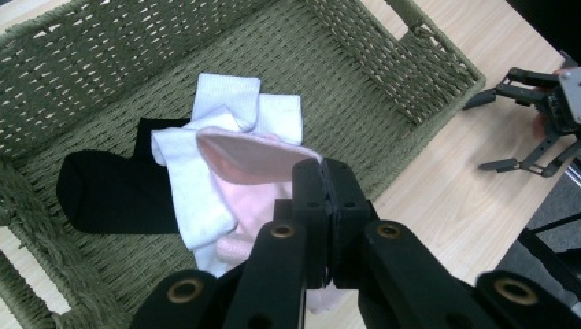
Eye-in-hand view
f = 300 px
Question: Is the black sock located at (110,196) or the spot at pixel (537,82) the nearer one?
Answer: the black sock located at (110,196)

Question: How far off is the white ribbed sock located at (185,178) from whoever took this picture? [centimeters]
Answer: 28.1 cm

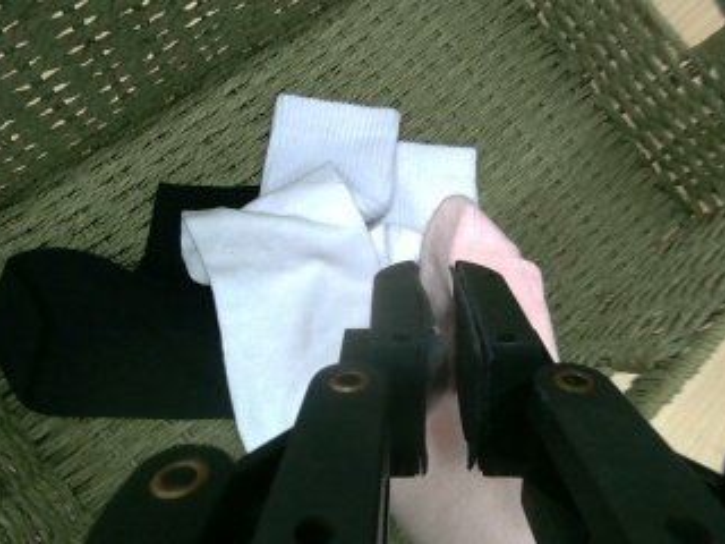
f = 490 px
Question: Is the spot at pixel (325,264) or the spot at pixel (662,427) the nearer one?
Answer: the spot at pixel (325,264)

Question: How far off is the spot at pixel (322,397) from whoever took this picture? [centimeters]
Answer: 6.8 cm

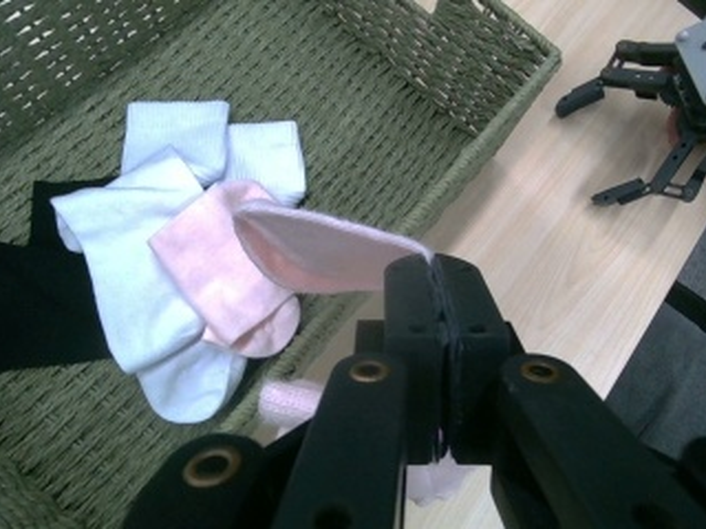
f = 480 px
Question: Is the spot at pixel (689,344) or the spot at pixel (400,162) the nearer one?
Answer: the spot at pixel (400,162)

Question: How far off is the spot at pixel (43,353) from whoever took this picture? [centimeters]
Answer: 29.6 cm

